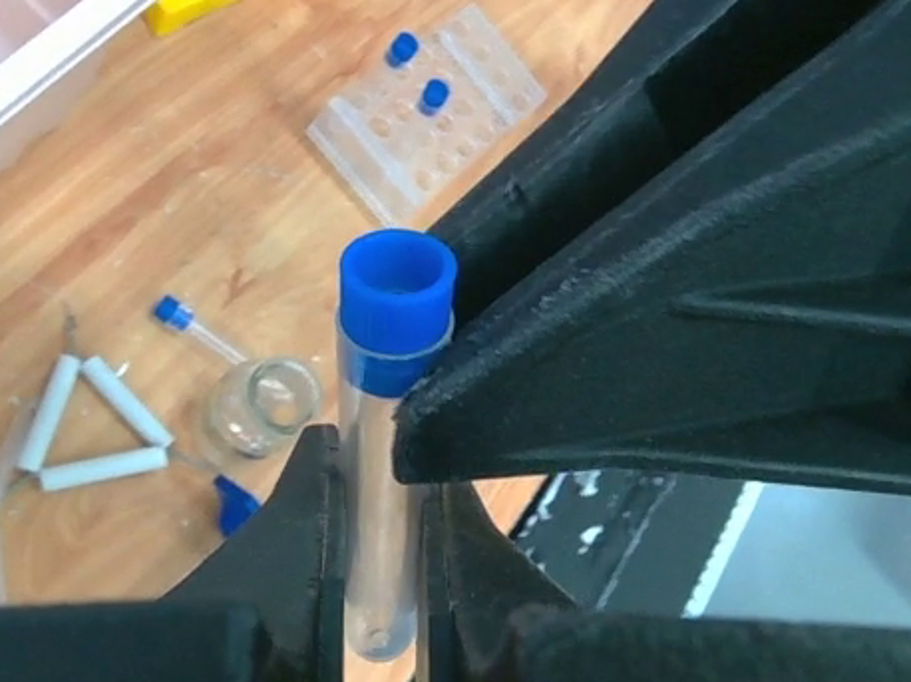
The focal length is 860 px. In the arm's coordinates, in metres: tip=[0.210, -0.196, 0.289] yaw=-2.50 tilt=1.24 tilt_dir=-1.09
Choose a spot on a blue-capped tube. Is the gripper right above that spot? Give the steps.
Blue-capped tube: pixel (396, 261)
Going straight down, the gripper lands at: (386, 457)
Error right in the image: about -0.024 m
Error up in the image: about 0.010 m
Image right, in the arm's axes = (cos(yaw), sin(yaw)) = (cos(-2.50), sin(-2.50)) = (-0.801, -0.598)
Image up, in the arm's axes = (-sin(yaw), cos(yaw)) = (0.598, -0.801)
Move = error right * image right + error up * image up = -0.024 * (-0.801, -0.598) + 0.010 * (0.598, -0.801) = (0.025, 0.006) m
Target = tip + move = (0.210, -0.196) + (0.025, 0.006) = (0.235, -0.190) m
Length of the move = sqrt(0.025^2 + 0.006^2) = 0.026 m
Lined up (within 0.02 m)? 0.026 >= 0.02, so no
